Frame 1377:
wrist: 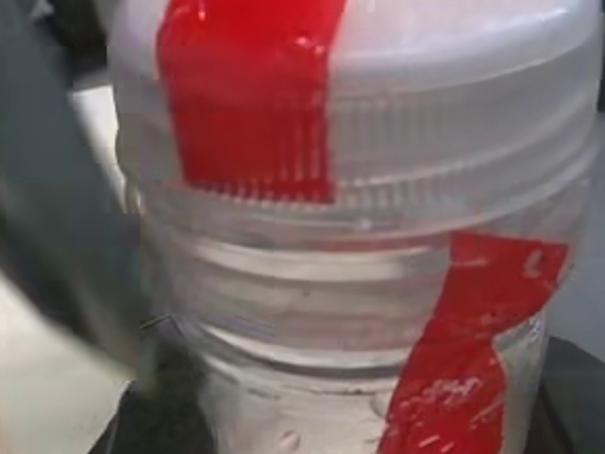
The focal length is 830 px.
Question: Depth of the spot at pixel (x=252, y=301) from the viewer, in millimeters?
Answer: about 57 mm

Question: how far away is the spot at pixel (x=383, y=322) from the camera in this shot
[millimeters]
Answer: about 56 mm

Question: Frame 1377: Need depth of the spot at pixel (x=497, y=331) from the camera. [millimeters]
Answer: about 58 mm

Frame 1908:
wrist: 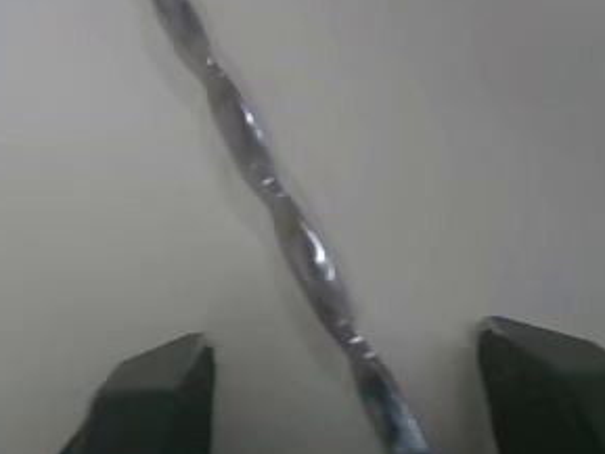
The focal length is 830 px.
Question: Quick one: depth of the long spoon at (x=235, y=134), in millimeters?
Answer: about 113 mm

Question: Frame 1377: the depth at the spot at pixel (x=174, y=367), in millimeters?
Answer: about 66 mm

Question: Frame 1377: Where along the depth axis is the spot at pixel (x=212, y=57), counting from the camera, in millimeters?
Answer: about 53 mm

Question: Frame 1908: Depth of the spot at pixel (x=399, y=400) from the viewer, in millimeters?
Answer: about 103 mm

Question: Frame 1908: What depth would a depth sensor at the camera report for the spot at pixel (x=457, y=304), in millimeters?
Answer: about 105 mm

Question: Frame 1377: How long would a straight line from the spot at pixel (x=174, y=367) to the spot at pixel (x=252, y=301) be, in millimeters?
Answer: about 13 mm

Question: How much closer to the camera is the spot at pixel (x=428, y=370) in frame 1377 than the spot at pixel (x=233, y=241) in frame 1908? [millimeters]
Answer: 52 mm

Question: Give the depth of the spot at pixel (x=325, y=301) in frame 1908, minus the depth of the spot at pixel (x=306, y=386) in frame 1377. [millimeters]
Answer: 45 mm

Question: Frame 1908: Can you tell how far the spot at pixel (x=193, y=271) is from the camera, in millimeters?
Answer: about 110 mm

